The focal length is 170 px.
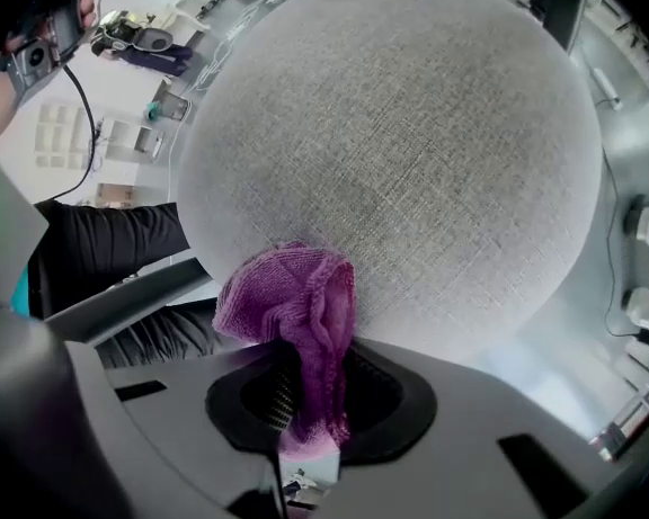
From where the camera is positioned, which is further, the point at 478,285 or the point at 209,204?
the point at 209,204

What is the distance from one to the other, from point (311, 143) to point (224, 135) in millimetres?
87

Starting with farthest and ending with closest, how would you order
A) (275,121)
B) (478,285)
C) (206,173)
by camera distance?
(206,173), (275,121), (478,285)

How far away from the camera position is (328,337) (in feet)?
0.277

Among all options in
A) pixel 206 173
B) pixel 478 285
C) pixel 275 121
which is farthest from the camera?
pixel 206 173

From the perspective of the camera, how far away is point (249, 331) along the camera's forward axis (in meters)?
0.096

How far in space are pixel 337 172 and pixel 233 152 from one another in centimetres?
8.9

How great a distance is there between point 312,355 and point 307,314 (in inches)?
0.86

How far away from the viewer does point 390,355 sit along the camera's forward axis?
0.074 m

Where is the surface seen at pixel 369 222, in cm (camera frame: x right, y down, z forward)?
(2.4, -2.0, 8.7)

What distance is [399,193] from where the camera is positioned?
0.078 metres

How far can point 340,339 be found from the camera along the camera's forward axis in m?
0.088

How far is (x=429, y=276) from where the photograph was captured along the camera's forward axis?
3.17 inches

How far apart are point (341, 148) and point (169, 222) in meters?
0.519

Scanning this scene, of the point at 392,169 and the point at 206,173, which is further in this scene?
the point at 206,173

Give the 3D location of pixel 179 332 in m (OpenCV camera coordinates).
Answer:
(-0.303, 0.156, 0.276)

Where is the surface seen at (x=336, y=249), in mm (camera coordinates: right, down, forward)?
(7, -6, 96)

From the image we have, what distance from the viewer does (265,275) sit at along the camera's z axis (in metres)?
0.095

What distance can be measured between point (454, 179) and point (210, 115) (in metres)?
0.208

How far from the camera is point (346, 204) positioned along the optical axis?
0.292 feet

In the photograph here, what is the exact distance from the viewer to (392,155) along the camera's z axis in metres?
0.075

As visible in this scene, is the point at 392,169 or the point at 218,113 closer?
the point at 392,169

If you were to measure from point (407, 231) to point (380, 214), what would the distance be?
0.016m
